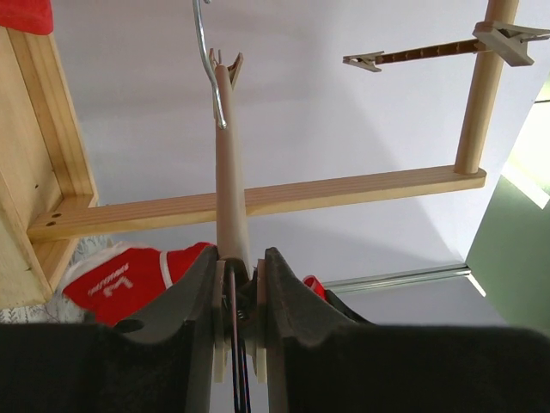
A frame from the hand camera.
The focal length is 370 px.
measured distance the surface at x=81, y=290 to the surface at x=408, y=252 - 84.1 cm
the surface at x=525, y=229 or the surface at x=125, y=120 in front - The surface at x=125, y=120
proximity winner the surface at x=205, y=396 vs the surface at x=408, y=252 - The surface at x=205, y=396
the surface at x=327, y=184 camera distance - 48.3 cm
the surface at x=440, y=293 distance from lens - 105.8 cm
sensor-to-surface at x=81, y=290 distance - 45.5 cm
